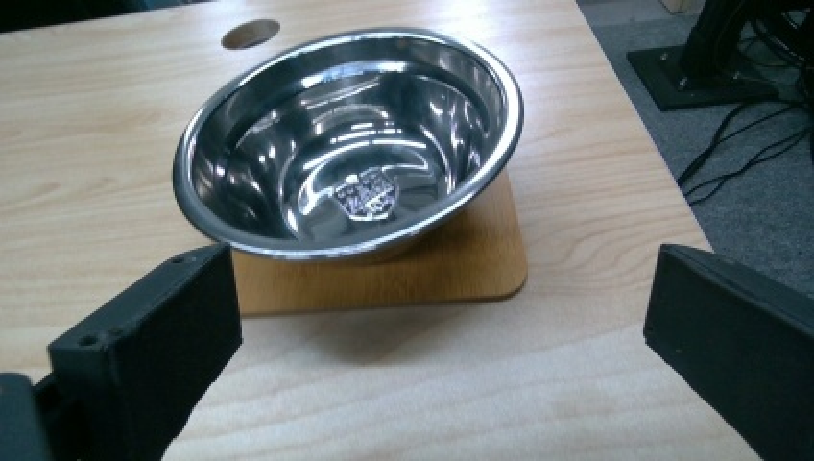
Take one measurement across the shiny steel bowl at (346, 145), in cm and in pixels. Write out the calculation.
Real span ~ 12.7 cm
Edge pixels: (176, 188), (520, 102)
Span in the image = sqrt((520 - 176)**2 + (188 - 102)**2) = 355 px
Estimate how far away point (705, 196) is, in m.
0.979
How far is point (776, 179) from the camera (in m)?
0.973
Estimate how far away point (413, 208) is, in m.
0.185
